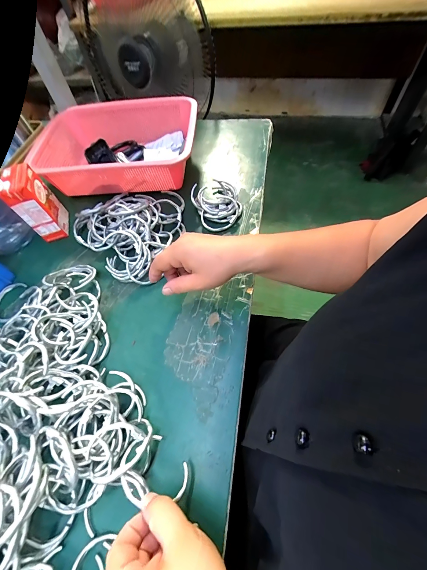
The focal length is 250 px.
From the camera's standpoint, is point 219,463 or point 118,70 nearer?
point 219,463

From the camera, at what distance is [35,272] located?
416 millimetres

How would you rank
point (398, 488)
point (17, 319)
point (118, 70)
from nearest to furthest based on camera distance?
point (398, 488), point (17, 319), point (118, 70)

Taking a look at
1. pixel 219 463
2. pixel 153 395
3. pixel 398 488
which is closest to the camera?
pixel 398 488

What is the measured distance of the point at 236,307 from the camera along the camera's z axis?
1.145 feet

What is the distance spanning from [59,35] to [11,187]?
1.467 meters

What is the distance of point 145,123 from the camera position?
51.9cm

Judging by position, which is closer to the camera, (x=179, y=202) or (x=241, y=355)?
(x=241, y=355)

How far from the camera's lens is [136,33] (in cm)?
58.6

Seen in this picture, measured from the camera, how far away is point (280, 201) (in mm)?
1442

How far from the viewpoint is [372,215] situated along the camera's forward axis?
1485 mm

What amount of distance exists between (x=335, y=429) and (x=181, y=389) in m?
0.190

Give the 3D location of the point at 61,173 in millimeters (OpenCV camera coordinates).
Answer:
(-263, -193, 433)

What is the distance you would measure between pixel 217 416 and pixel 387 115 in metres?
2.653

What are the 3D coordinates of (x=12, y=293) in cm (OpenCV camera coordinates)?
(-31.7, 1.4, 39.3)

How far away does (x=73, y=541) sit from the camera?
242 mm

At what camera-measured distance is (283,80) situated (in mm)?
1456

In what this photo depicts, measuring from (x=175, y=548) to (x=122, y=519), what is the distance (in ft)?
0.319

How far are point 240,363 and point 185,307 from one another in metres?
0.108

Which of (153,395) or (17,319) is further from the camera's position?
(17,319)

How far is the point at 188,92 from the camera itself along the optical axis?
64.7 cm

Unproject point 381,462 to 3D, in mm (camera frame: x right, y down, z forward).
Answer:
(86, 90, 127)

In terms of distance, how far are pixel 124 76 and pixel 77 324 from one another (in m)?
0.669
